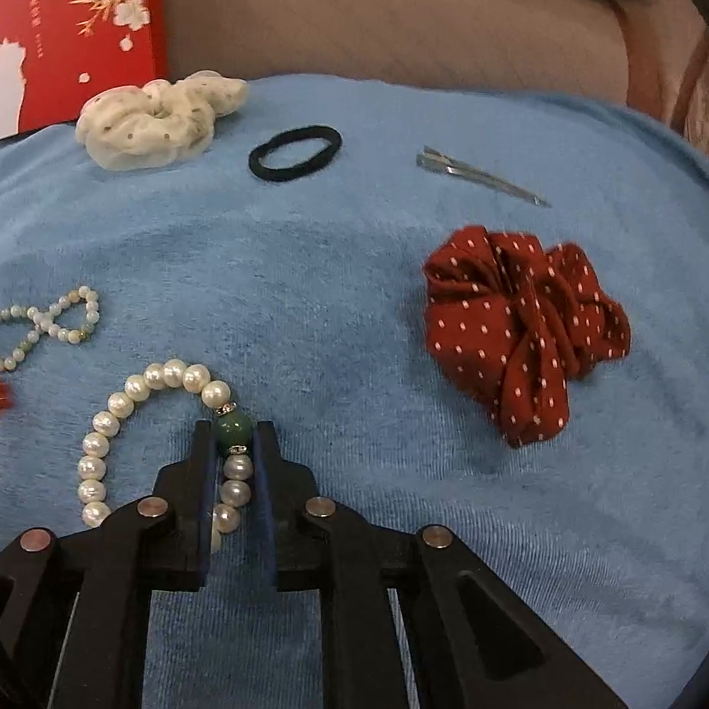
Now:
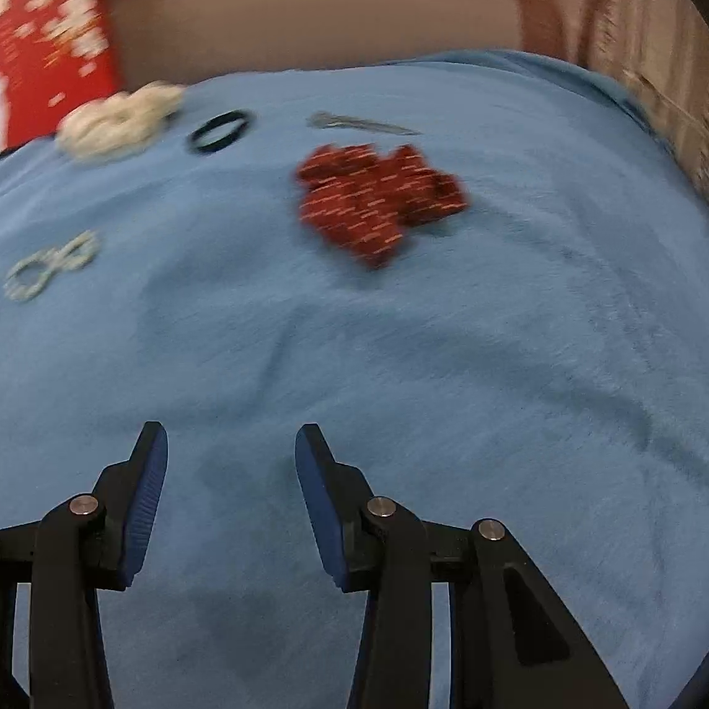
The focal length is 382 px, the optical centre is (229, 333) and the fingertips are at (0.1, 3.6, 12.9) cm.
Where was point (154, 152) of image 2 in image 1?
[201, 167]
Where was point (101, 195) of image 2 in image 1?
[121, 224]
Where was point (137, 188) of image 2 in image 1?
[167, 228]
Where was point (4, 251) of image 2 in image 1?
out of view
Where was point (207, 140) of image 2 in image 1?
[275, 163]
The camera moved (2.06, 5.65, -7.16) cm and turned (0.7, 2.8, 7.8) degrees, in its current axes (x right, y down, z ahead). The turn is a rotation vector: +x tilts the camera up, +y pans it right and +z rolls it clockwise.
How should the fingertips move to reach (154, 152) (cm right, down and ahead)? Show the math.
Match in image 1: (201, 167)
Lens distortion: too large to triangulate
Estimated depth ≈ 28.5 cm
Right of the camera ≈ -6.2 cm
Down from the camera ≈ -14.9 cm
From the fingertips = (right, down, depth) - fingertips = (-6.2, -14.9, 28.5) - (0.1, 3.6, 12.9) = (-6.3, -18.5, 15.6) cm
Is that point where the fingertips would close? no
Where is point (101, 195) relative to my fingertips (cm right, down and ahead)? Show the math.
Match in image 1: (121, 224)
Lens distortion: too large to triangulate
Estimated depth ≈ 25.9 cm
Right of the camera ≈ -9.5 cm
Down from the camera ≈ -10.2 cm
From the fingertips = (right, down, depth) - fingertips = (-9.5, -10.2, 25.9) - (0.1, 3.6, 12.9) = (-9.6, -13.8, 13.0) cm
Is that point where the fingertips would close? no
